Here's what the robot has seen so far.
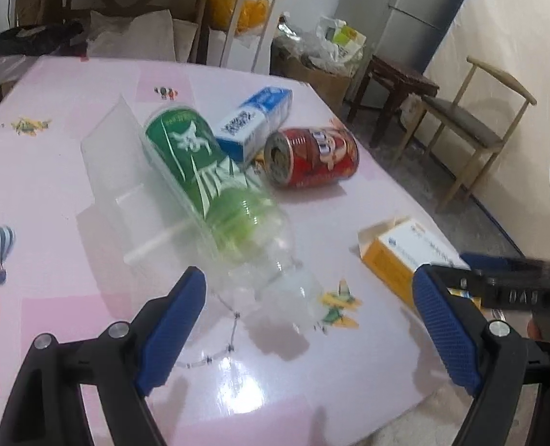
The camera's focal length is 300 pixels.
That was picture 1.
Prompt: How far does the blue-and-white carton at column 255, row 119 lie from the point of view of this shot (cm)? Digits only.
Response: 34.5

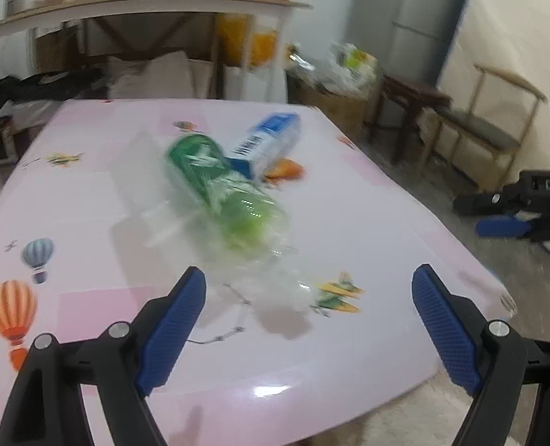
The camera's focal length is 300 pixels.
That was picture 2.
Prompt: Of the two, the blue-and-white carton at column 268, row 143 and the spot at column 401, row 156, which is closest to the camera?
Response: blue-and-white carton at column 268, row 143

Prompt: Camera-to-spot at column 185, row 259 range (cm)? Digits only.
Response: 27.1

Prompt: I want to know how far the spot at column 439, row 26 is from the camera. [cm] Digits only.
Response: 145.4

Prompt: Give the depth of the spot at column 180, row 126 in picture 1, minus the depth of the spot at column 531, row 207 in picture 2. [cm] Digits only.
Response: 9.6

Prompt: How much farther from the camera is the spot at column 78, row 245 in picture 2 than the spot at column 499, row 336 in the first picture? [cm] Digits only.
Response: 19.6

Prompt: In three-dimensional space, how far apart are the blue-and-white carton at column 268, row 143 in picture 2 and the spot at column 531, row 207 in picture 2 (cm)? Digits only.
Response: 32.0

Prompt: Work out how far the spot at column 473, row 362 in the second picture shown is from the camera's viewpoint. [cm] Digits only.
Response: 6.0

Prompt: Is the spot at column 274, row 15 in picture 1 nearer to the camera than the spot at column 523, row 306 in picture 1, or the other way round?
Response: spot at column 523, row 306 in picture 1

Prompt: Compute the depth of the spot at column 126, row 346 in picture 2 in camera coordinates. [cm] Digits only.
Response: 7.2

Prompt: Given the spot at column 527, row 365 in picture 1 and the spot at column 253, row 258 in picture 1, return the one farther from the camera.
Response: spot at column 253, row 258 in picture 1

